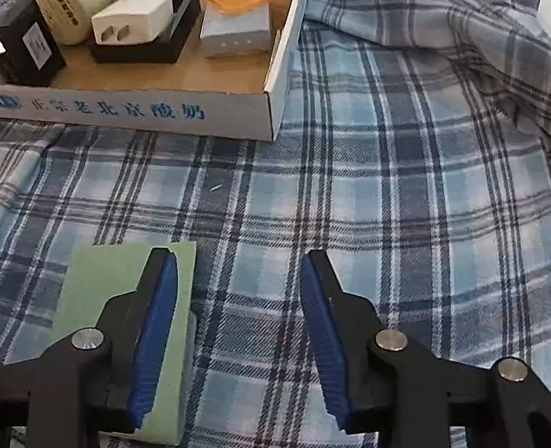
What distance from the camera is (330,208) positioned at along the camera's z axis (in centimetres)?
20.6

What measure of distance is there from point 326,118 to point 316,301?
0.515 feet

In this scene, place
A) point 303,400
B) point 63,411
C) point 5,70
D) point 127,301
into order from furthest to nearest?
1. point 5,70
2. point 303,400
3. point 127,301
4. point 63,411

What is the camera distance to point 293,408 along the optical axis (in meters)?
0.162

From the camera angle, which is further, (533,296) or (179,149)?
(179,149)

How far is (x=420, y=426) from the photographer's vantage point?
59mm

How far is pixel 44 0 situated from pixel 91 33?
47 millimetres

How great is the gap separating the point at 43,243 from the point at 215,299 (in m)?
0.105

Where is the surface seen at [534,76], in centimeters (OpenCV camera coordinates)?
(15.0, -7.6, 19.5)

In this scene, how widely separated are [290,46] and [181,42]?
0.294ft

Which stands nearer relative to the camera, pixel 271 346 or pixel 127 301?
pixel 127 301

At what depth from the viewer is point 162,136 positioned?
0.239 metres

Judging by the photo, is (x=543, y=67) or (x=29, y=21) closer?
(x=543, y=67)

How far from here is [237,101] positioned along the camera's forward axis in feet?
0.667

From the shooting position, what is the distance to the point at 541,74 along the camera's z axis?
0.626 ft

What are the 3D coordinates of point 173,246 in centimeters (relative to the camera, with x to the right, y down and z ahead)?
(-4.9, 1.2, 19.9)

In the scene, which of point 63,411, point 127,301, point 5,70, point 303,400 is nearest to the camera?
point 63,411

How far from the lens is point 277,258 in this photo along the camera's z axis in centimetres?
19.7

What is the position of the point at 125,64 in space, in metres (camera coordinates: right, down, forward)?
(-0.108, -0.114, 0.275)

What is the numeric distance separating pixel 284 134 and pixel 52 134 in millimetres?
152

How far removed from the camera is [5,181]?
0.226 meters

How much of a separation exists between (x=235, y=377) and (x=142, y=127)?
0.154 meters

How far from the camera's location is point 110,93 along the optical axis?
0.209 meters
